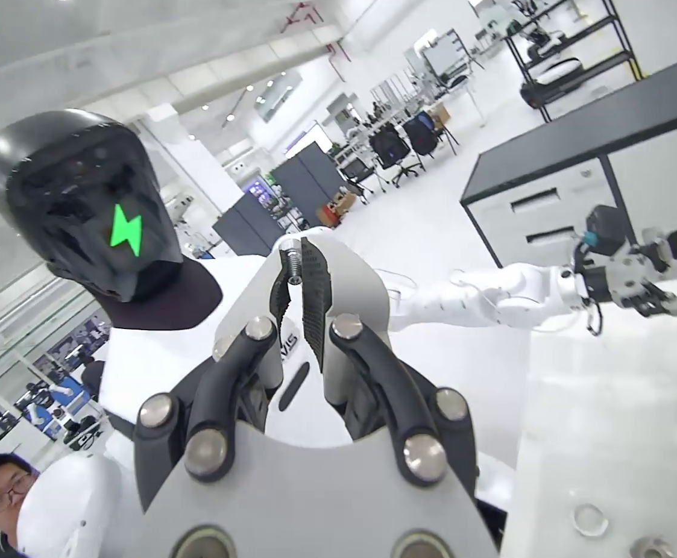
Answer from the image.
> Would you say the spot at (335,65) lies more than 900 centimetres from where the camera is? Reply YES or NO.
NO
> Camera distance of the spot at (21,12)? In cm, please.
227 centimetres
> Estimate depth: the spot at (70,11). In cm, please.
264 centimetres
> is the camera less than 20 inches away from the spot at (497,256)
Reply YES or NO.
NO
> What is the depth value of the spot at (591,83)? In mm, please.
2469 millimetres
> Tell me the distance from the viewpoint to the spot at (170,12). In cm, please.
359 centimetres
